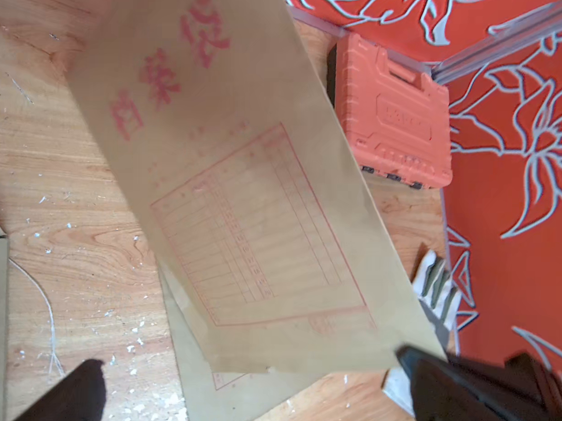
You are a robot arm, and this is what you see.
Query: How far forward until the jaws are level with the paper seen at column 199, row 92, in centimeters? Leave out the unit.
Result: 16.1
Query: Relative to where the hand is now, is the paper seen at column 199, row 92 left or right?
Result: left
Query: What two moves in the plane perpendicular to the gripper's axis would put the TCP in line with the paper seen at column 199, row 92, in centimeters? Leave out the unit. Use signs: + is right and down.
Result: (-3.8, -5.4)
